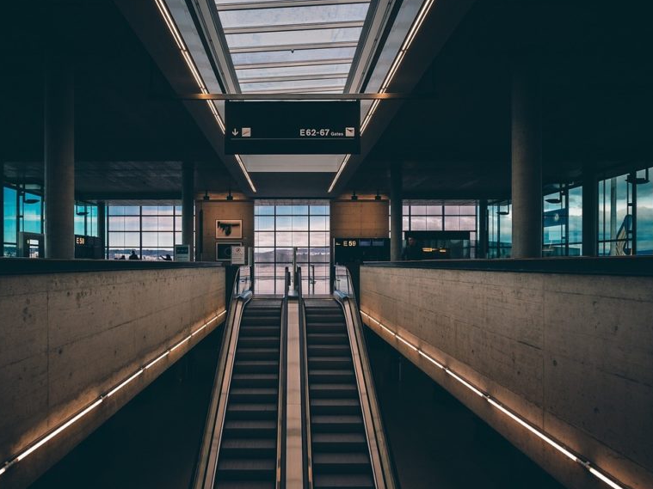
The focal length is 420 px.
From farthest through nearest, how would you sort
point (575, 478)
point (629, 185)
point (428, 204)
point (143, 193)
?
point (428, 204)
point (143, 193)
point (629, 185)
point (575, 478)

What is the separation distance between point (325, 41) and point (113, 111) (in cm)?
590

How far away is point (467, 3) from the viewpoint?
645cm

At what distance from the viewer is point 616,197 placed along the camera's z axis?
21209 mm

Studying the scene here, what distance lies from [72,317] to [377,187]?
1937 cm

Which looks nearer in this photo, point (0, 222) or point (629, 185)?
point (0, 222)

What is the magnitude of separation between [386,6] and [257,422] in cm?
812

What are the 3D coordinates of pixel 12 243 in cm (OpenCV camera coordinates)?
(-1672, -5, 2125)

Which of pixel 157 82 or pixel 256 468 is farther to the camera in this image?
pixel 157 82

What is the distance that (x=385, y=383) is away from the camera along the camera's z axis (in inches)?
544

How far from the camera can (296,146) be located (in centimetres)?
799

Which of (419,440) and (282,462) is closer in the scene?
(282,462)

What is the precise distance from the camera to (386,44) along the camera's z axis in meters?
8.49

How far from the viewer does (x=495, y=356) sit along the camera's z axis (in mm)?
5980

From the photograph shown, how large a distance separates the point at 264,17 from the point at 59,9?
11.6ft

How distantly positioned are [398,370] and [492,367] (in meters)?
8.32

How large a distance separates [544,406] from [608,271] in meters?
1.76

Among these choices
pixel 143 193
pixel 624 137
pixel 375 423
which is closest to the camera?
pixel 375 423

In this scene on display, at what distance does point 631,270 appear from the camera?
3.78 m

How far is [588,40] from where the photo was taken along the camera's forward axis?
8.10 m

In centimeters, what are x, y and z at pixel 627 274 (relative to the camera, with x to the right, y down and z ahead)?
(256, 26, 384)

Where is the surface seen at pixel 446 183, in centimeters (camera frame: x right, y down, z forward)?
(624, -319, 2287)

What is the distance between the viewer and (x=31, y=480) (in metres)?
3.94
